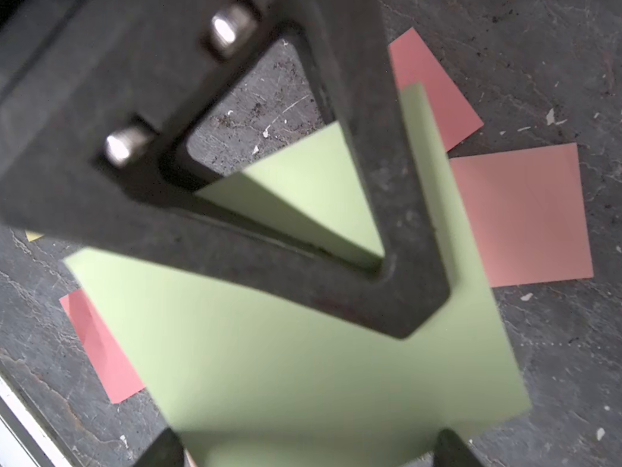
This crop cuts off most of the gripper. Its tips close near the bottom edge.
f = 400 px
Aligning the claw with the thin green page at (300,404) in the gripper's own frame takes 0.003 m to the left and 0.014 m up.
